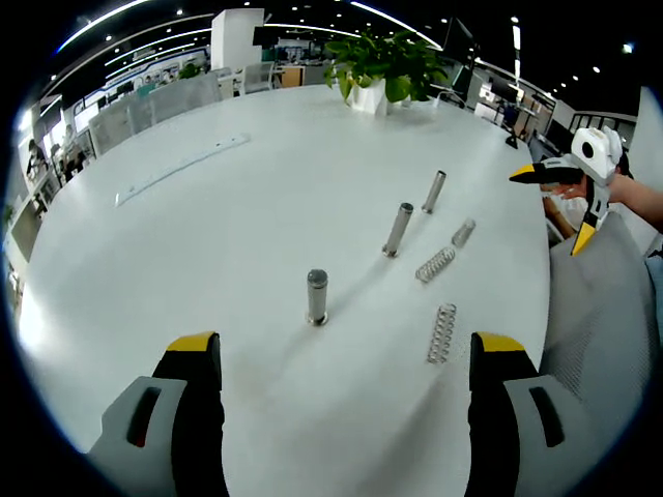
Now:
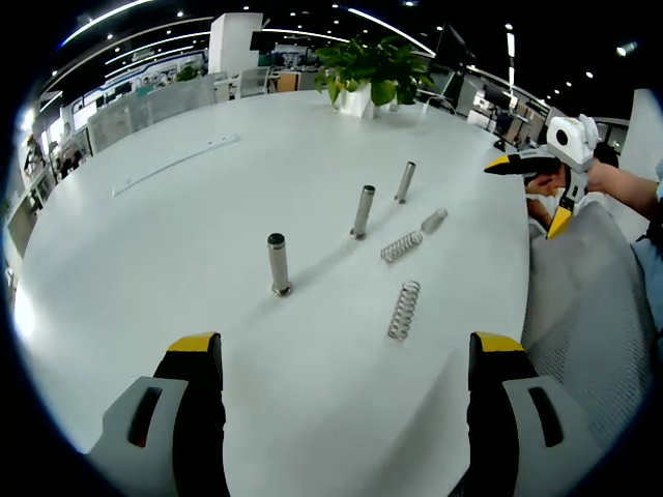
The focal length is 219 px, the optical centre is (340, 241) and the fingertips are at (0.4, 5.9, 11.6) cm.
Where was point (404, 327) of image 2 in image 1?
[443, 352]
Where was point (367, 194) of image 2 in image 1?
[404, 213]
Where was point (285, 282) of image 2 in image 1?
[321, 312]
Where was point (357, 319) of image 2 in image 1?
[397, 346]
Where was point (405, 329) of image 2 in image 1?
[444, 354]
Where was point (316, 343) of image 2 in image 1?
[358, 373]
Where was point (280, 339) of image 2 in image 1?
[320, 371]
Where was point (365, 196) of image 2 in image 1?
[402, 215]
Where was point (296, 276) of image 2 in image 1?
[332, 302]
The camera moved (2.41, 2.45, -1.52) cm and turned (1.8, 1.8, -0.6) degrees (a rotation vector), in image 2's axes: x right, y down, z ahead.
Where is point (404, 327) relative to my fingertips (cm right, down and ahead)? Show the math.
Match in image 1: (443, 352)
Lens distortion: too large to triangulate
Depth by eye ≈ 16.3 cm
Right of the camera ≈ 5.2 cm
Down from the camera ≈ 7.0 cm
Offset = (right, down, depth) − fingertips = (5.2, 7.0, 16.3) − (0.4, 5.9, 11.6) = (4.8, 1.1, 4.7) cm
Between the fingers? no
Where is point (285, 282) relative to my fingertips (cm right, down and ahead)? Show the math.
Match in image 1: (321, 312)
Lens distortion: small
With the camera's turn undone = (321, 312) rotated by (-1.8, -1.8, 0.6) degrees = (313, 320)
Parallax in y = 320 − 282 = 38 px
Pixels from centre = 320 − 241 = 79 px
Depth = (focal length × move down − pixels from centre × move ahead) ÷ parallax = (219 × 2.45 − 79 × (-1.52)) ÷ 38 = (536.55 − (-120.08)) ÷ 38 = 656.63 ÷ 38 = 17.3 cm
Right of the camera ≈ -4.5 cm
Down from the camera ≈ 3.3 cm
Offset = (right, down, depth) − fingertips = (-4.5, 3.3, 17.3) − (0.4, 5.9, 11.6) = (-4.9, -2.6, 5.7) cm
Between the fingers? no
